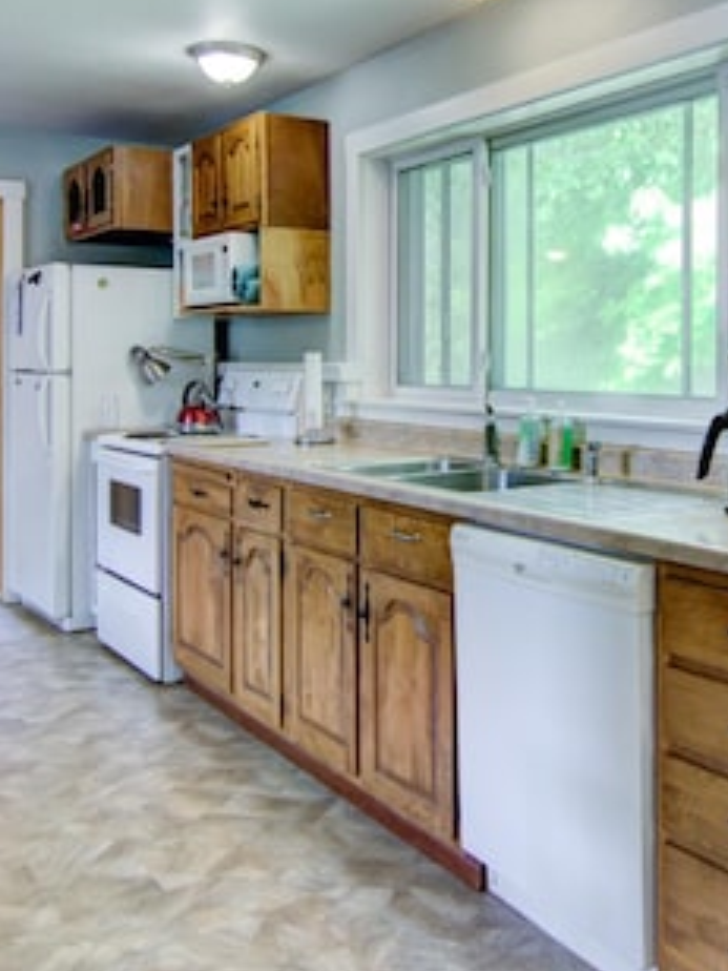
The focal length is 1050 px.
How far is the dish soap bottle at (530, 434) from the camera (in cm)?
298.6
